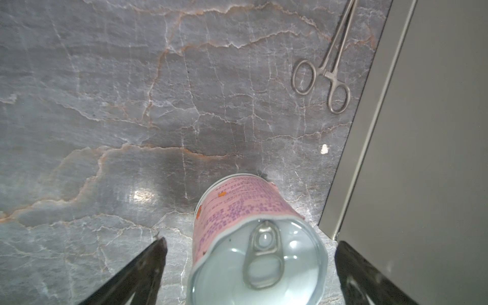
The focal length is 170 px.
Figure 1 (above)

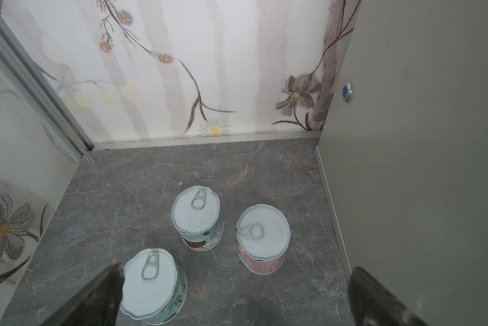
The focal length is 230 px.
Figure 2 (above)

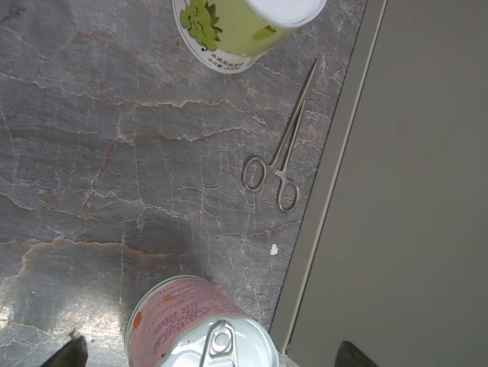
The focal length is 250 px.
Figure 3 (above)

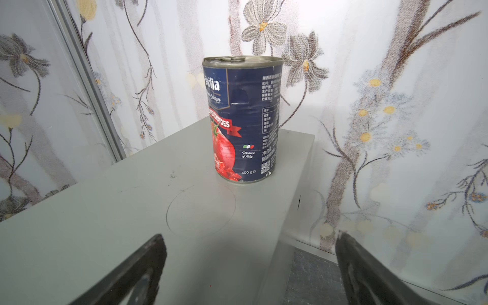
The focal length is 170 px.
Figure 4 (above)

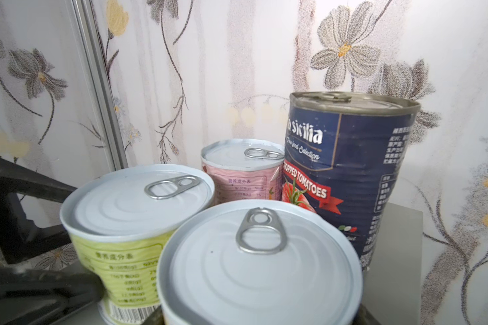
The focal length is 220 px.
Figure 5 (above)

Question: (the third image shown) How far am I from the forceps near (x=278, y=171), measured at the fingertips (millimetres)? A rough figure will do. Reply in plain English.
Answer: The gap between the jaw tips and the forceps near (x=278, y=171) is about 150 mm.

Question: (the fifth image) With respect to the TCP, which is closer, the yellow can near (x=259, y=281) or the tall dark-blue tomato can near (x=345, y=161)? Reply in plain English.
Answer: Of the yellow can near (x=259, y=281) and the tall dark-blue tomato can near (x=345, y=161), the manipulator's fingertips sit nearer to the yellow can.

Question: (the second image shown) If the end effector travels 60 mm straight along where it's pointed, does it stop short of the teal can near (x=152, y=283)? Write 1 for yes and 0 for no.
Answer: 1

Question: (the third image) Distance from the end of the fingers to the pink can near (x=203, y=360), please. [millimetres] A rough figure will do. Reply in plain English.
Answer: The distance separating the pink can near (x=203, y=360) from the fingertips is 29 mm.

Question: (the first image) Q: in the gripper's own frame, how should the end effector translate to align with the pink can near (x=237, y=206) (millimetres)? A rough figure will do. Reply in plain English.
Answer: To line the gripper up with the pink can near (x=237, y=206), it should move 5 mm to the left and 22 mm up.

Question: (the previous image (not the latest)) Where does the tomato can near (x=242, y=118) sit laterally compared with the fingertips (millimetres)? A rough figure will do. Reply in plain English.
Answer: Seen from the wrist camera, the tomato can near (x=242, y=118) is offset from the fingertips by 5 mm to the left.

